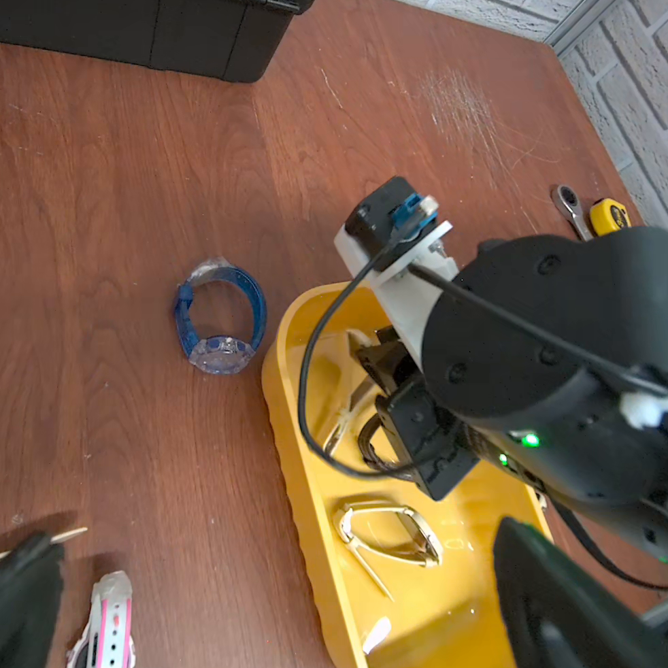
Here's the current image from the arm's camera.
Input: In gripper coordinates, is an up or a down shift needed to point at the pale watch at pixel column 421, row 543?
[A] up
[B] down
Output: B
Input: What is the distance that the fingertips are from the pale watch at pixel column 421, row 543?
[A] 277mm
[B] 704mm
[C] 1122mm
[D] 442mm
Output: A
